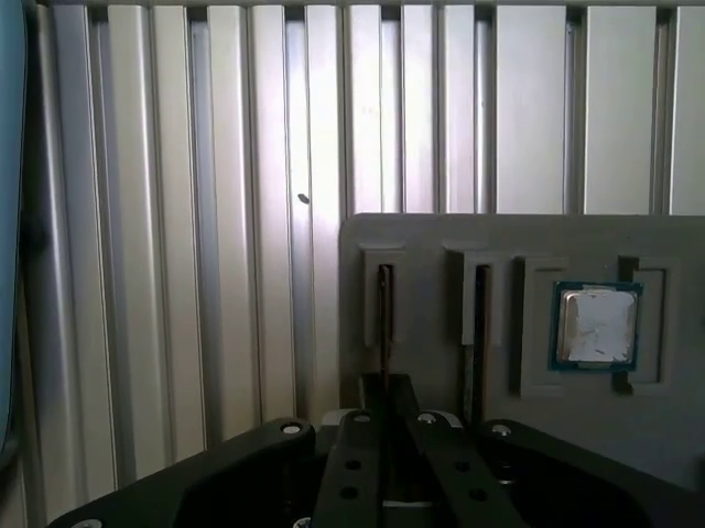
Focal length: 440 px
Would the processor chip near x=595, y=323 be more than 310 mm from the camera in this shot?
no

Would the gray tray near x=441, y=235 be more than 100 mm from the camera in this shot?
yes

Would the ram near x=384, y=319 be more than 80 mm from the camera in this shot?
yes

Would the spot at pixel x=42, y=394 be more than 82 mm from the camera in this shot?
yes

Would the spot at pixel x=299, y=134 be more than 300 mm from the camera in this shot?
no

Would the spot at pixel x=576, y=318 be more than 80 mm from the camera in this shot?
yes

